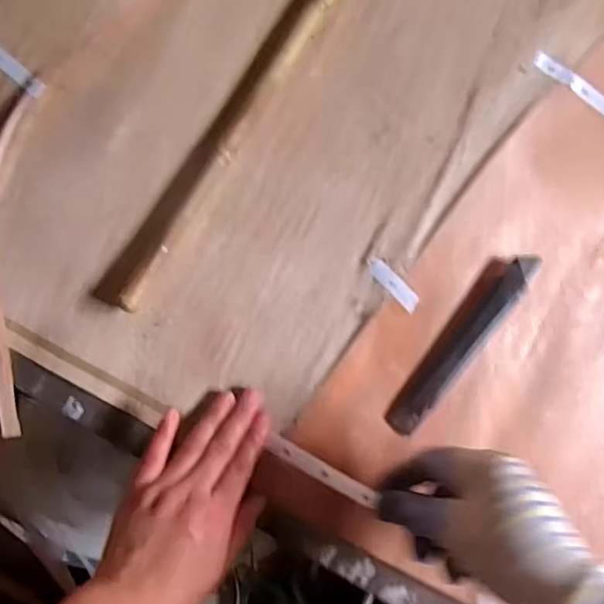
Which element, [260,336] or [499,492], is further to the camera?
[260,336]

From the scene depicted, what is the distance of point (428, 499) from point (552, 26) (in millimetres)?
391

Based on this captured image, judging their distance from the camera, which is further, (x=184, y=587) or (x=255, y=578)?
(x=255, y=578)

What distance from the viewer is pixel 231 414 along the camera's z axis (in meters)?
0.432

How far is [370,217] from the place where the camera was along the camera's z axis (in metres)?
0.478

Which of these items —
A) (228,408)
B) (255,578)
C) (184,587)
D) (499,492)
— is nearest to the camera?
(499,492)

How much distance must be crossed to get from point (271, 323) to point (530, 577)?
0.237 metres

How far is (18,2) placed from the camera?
0.508 metres

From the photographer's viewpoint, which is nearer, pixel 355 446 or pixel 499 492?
pixel 499 492

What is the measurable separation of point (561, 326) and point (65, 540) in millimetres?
468

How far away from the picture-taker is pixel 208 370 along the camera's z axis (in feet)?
1.465

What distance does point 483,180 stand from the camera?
490 mm

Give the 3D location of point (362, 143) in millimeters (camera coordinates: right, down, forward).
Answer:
(45, -121, 494)

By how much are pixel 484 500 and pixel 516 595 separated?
0.163ft

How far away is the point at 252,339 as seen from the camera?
45.4 cm

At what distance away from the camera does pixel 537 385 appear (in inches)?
17.95

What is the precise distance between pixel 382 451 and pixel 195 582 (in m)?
0.157

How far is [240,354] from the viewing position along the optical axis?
1.478ft

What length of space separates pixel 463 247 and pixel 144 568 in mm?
320

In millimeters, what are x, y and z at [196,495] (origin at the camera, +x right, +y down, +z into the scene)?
(-70, 129, 395)

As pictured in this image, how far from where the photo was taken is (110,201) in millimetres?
466

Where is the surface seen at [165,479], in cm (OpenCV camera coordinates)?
(-9.2, 12.0, 40.0)

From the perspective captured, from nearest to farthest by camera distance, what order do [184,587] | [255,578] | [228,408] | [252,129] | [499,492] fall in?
[499,492]
[184,587]
[228,408]
[252,129]
[255,578]
